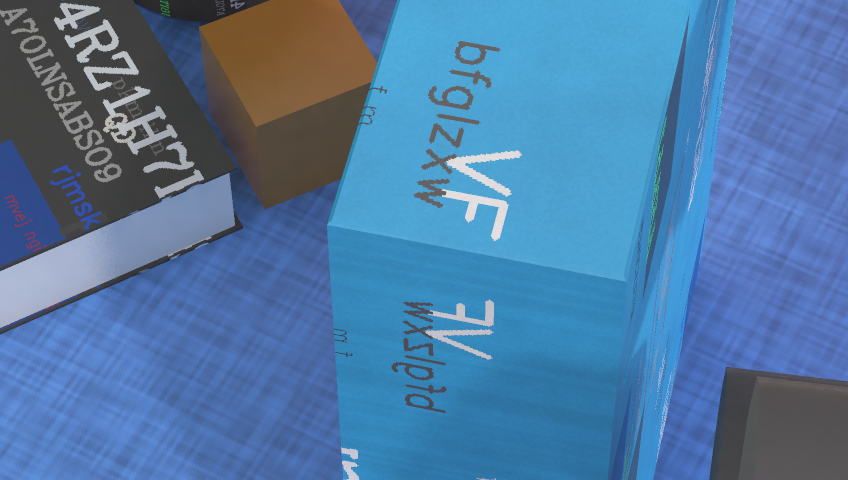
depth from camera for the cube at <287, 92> Approximately 0.817 m.
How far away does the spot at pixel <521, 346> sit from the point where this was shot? Approximately 0.518 m.
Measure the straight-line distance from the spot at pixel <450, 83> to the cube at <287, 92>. Approximately 0.304 m.
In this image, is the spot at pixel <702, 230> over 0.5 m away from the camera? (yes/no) Yes.
